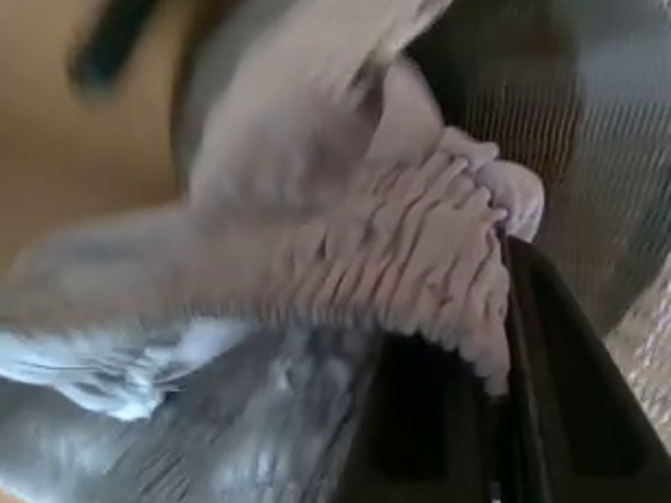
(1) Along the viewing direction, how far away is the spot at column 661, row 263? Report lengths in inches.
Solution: 21.1 in
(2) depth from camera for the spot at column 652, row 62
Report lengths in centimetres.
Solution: 59.8 cm
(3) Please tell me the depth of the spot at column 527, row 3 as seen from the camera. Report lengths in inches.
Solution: 25.1 in
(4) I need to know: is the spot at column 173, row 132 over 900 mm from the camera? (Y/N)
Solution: N
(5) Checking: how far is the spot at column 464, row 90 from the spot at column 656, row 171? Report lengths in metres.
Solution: 0.225 m
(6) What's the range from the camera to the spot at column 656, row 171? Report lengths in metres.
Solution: 0.589 m
